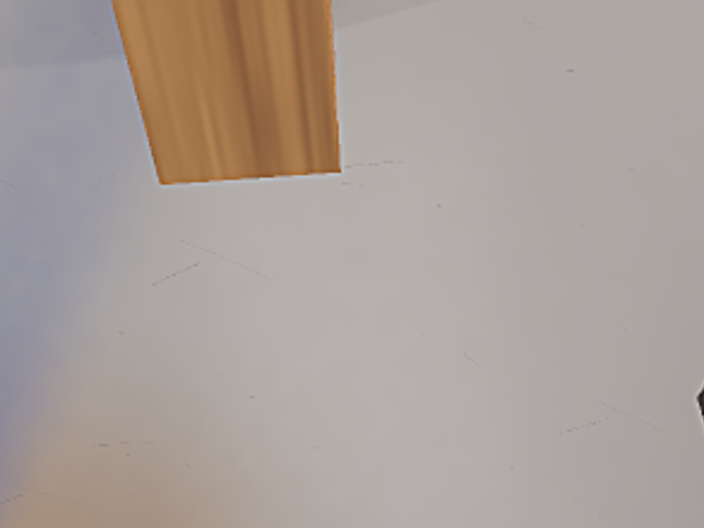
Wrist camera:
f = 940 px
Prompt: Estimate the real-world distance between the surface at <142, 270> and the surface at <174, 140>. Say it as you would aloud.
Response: Eleven centimetres

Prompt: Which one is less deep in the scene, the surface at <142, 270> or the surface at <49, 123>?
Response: The surface at <49, 123>

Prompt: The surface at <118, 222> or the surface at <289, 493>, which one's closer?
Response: The surface at <118, 222>

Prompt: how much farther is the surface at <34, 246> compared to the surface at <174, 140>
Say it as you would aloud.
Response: Nine centimetres

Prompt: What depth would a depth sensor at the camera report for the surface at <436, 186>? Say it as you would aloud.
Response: Twenty-seven centimetres

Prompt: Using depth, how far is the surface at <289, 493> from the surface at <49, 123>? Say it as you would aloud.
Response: Twenty-one centimetres

